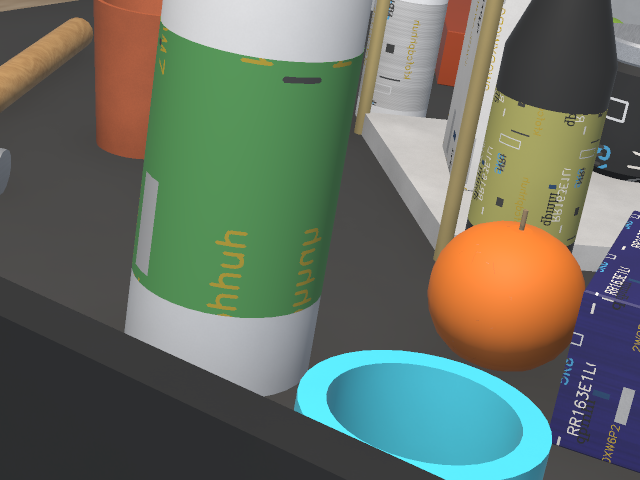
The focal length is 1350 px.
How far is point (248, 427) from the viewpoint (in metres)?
0.37

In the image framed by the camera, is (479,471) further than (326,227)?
No

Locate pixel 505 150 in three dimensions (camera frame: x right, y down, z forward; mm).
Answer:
(97, -47, 708)

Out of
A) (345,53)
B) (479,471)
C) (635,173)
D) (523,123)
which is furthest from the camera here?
(635,173)

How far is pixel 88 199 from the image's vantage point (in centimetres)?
78.9

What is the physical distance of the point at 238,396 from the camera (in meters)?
0.39

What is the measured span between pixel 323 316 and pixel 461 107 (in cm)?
23.8

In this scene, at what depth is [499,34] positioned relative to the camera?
32.34 inches

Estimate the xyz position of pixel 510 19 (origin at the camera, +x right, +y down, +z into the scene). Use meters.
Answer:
(0.115, -0.133, 0.818)

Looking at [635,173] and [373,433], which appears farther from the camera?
[635,173]

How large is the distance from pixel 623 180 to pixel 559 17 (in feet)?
0.90

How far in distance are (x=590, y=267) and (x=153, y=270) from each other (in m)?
0.32

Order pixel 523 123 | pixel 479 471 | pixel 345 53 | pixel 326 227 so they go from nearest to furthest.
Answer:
pixel 479 471 < pixel 345 53 < pixel 326 227 < pixel 523 123

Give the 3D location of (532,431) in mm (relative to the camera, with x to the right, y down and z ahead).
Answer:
(81, 73, 514)

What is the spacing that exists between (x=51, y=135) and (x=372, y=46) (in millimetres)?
239

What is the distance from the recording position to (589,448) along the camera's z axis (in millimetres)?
600

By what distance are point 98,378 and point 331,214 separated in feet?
0.72

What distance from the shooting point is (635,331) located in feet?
1.89

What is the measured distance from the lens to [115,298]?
674mm

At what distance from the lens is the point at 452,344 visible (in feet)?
2.13

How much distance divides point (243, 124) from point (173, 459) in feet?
0.65

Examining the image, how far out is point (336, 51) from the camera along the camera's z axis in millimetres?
552

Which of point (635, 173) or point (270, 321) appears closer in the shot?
point (270, 321)
